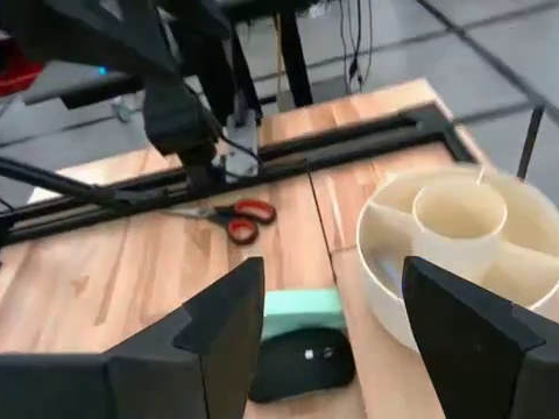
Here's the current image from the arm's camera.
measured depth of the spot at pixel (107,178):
70.6cm
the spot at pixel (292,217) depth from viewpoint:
53.5cm
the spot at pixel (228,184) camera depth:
59.5cm
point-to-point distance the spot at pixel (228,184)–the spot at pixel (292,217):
12.5cm
